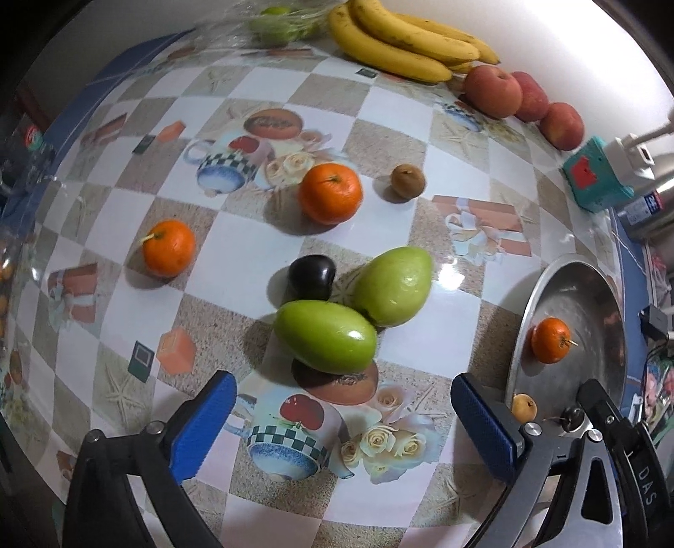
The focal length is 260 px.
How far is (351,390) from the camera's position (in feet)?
0.493

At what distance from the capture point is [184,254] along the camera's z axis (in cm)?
13.5

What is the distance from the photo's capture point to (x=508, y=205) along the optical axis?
191 millimetres

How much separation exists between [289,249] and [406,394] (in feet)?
0.391

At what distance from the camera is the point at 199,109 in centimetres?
17.5

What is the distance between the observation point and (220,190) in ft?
0.537

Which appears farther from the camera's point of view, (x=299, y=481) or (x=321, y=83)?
(x=321, y=83)

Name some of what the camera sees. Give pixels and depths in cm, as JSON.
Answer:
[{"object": "small brown fruit", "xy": [407, 181], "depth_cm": 15.8}, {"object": "checked tablecloth", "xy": [236, 252], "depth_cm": 15.7}]

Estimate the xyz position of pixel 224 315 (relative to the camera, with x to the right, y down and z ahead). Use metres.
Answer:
(-0.073, 0.012, 0.149)

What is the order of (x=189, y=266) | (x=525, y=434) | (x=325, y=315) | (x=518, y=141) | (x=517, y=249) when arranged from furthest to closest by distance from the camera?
(x=518, y=141), (x=517, y=249), (x=189, y=266), (x=325, y=315), (x=525, y=434)

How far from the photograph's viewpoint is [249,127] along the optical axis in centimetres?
17.6

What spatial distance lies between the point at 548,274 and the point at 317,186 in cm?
17.5

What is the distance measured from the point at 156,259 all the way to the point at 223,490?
0.156 m

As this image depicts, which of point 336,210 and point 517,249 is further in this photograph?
point 517,249

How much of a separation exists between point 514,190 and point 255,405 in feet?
0.933

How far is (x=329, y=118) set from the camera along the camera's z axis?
7.25 inches

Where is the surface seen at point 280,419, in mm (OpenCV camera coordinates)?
(-37, 74, 141)

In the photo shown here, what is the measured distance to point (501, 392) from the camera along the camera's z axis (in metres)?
0.160
